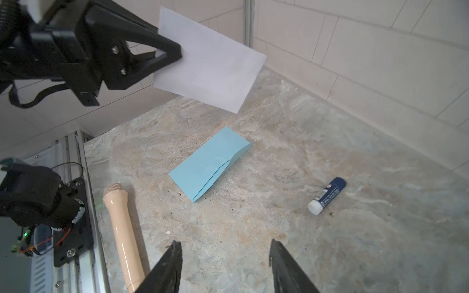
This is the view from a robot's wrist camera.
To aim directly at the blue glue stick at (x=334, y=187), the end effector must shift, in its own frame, down.
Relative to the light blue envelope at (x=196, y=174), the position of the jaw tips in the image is lower.
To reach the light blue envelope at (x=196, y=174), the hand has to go left.
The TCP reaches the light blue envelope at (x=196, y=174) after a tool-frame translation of 2.9 in to the left, 5.7 in down and 12.1 in forward.
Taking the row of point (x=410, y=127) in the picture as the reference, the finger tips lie below it.
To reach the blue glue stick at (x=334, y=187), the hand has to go right.
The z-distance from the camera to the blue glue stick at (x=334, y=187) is 13.8 in.
